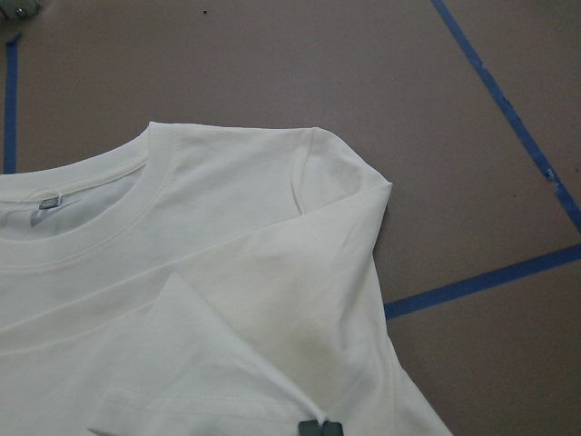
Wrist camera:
Can you tell if the surface at column 61, row 270 is more than 20 cm away from the camera? Answer yes or no. yes
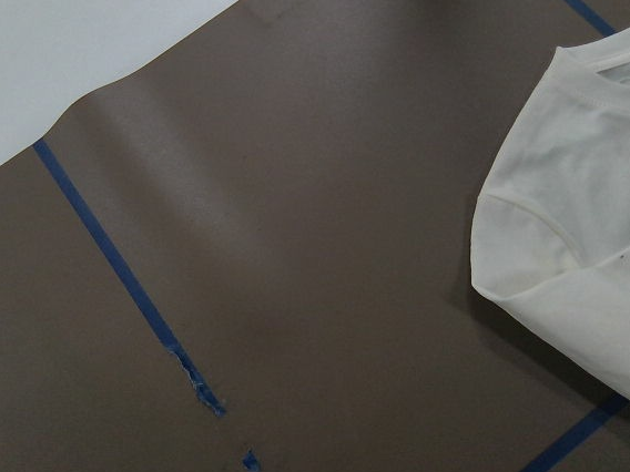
Can you tell if the surface at column 321, row 325 is more than 70 cm away from the camera? Answer yes or no. no
